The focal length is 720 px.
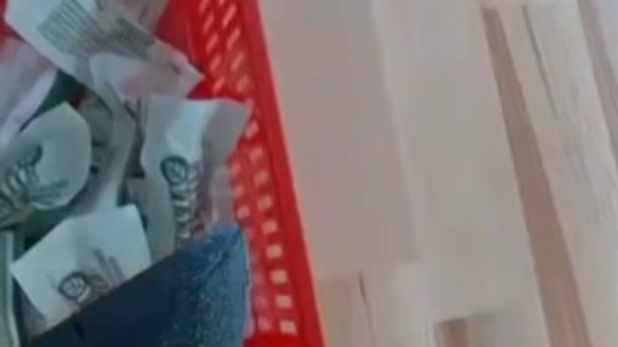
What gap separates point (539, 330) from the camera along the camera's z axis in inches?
10.25

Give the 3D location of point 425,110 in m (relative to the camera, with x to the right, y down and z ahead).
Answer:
(0.044, -0.024, 0.264)

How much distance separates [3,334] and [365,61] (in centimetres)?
14.5

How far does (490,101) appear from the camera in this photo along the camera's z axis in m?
0.27

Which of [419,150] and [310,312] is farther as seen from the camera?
[419,150]

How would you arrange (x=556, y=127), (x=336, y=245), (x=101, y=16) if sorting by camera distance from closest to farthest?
1. (x=101, y=16)
2. (x=336, y=245)
3. (x=556, y=127)

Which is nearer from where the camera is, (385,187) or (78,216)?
(78,216)

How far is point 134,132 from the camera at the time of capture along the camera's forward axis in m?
0.21

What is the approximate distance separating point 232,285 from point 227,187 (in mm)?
138

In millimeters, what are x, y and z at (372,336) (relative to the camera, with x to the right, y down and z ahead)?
(22, 56, 250)

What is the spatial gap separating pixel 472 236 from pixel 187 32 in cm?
12.4

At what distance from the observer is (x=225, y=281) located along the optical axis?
9.5 cm

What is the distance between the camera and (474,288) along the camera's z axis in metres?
0.26

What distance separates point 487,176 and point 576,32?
0.07 m

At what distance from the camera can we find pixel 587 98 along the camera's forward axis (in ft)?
0.91

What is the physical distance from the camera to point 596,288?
26.6 cm

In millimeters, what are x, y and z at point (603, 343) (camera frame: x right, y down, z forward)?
(111, 64, 264)

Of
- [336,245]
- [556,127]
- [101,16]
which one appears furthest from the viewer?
[556,127]

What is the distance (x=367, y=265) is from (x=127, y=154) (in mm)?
92

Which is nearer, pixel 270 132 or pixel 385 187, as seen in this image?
pixel 270 132

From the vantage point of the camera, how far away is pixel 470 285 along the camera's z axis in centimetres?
25.8

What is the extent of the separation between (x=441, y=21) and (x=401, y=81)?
30mm

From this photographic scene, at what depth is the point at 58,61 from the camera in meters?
0.22
